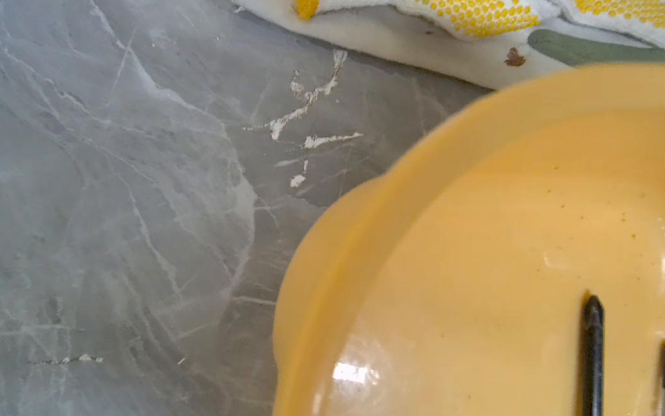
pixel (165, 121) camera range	190 mm.
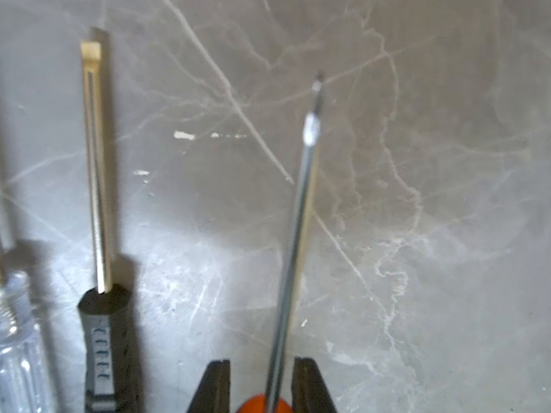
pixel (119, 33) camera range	94 mm.
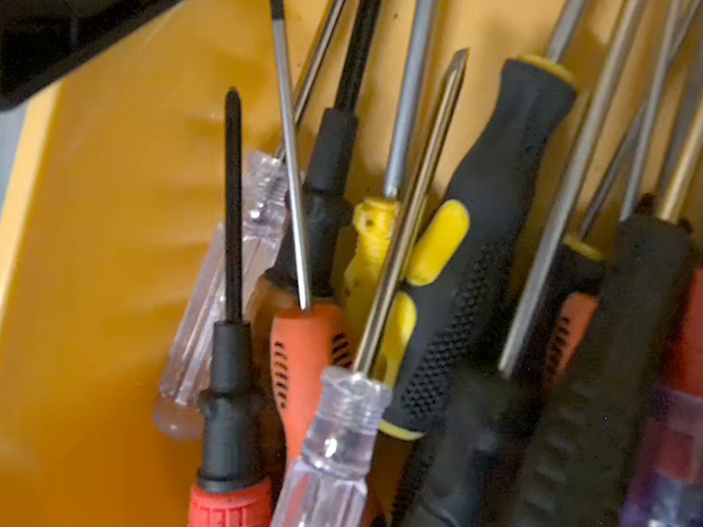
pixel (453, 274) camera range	136 mm.
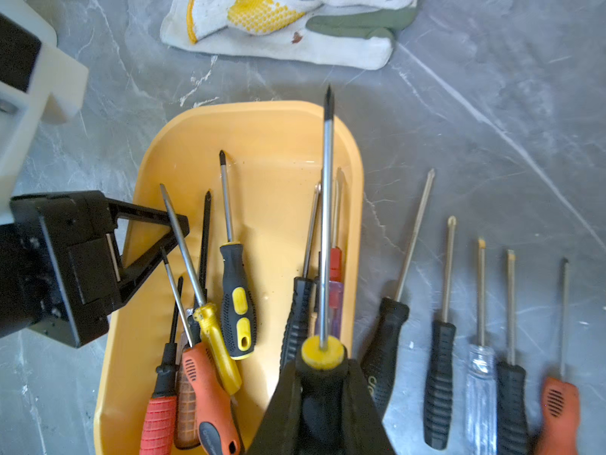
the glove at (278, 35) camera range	240 mm.
